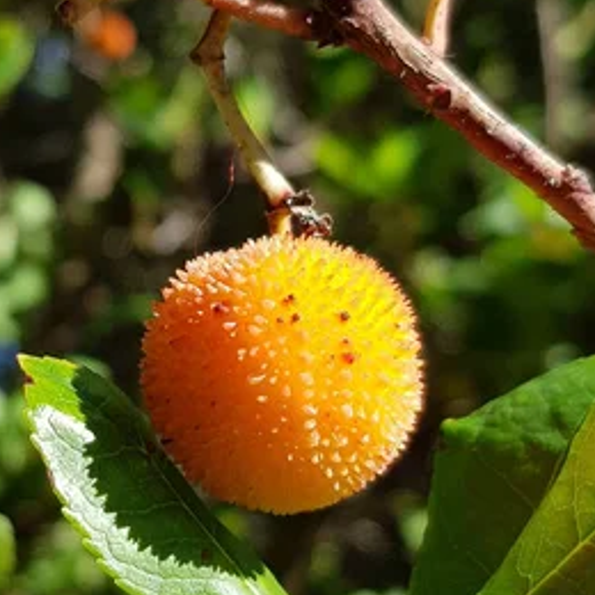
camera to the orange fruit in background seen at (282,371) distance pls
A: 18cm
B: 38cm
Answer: A
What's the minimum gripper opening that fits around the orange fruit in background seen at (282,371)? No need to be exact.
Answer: 2cm.
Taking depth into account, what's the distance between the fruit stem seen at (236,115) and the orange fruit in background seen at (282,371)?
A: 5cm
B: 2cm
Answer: B
